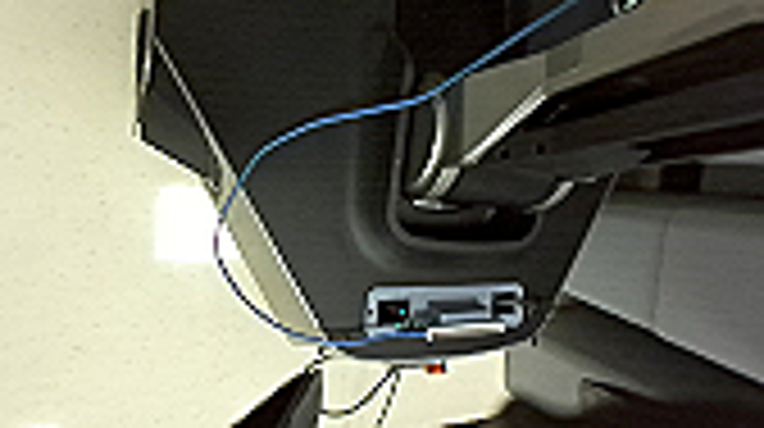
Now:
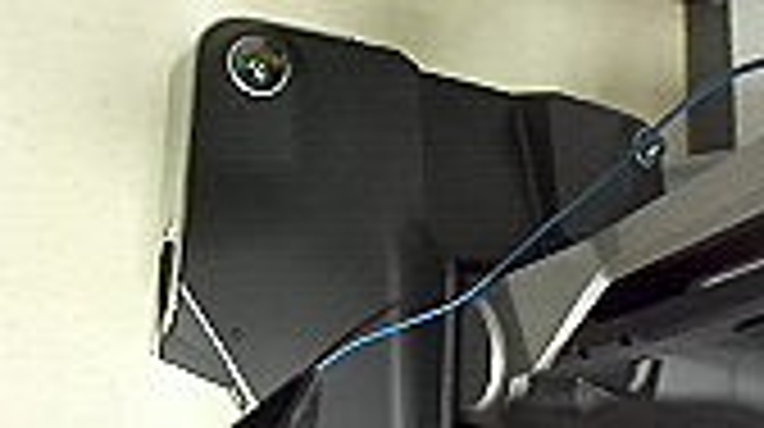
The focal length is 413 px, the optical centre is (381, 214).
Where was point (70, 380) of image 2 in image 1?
[64, 181]
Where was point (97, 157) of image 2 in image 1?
out of view
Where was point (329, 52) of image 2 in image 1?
out of view
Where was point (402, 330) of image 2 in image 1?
[361, 116]
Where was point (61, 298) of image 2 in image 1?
[49, 103]
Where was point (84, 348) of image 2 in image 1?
[74, 153]
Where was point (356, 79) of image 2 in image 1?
out of view
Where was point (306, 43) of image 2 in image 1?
out of view
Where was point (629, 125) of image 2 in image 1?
out of view
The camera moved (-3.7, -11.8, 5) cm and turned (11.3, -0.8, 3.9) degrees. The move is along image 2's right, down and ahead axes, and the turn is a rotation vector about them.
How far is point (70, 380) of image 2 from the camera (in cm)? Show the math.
In image 1: (64, 181)
Lens distortion: small
Without the rotation = (64, 181) rotated by (-11.3, 0.8, -3.9) degrees = (72, 284)
Parallax in y = 284 - 380 = -96 px
Pixels from centre = 284 - 214 = 70 px
Depth = (focal length * move down - pixels from centre * move ahead) / parallax = (413 * (-11.8) - 70 * 5) / (-96) = (-4873.4 - 350) / (-96) = -5223.4 / (-96) = 54.4 cm
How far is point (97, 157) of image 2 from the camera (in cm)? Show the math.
In image 1: out of view, so can't triangulate
Depth by eye ≈ 57.0 cm
